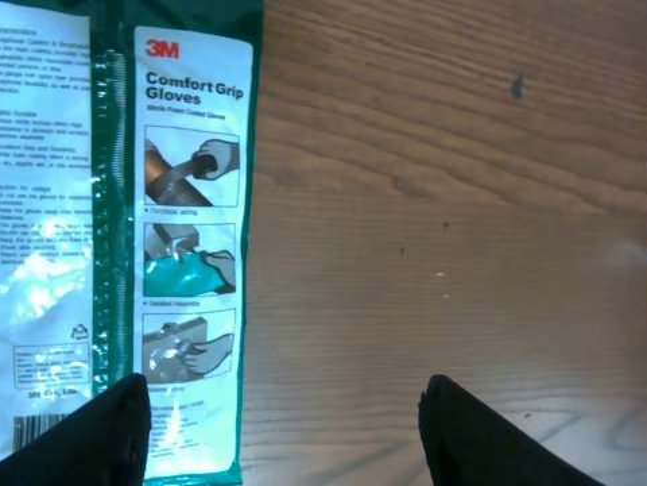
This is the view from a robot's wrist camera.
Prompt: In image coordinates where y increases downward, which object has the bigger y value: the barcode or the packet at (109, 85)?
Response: the barcode

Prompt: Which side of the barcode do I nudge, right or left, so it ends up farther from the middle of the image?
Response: right

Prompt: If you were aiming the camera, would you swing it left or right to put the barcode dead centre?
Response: left

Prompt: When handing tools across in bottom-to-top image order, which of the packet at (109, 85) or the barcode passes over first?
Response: the barcode

